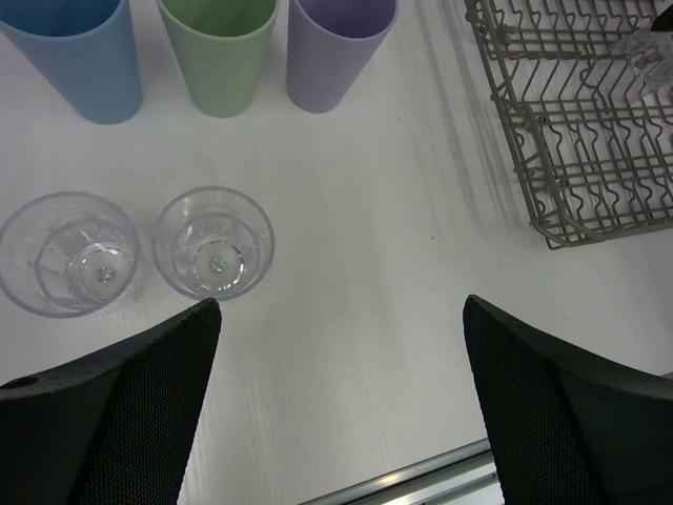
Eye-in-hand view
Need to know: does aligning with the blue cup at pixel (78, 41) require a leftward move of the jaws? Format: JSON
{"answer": true}
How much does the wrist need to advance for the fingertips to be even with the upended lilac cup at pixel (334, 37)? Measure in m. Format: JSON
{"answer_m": 0.239}
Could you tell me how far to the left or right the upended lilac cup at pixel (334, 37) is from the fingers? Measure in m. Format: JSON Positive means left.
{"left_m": 0.004}
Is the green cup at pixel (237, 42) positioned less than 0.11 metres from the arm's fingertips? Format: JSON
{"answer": false}
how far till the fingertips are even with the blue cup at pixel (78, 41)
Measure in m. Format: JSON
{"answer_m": 0.186}
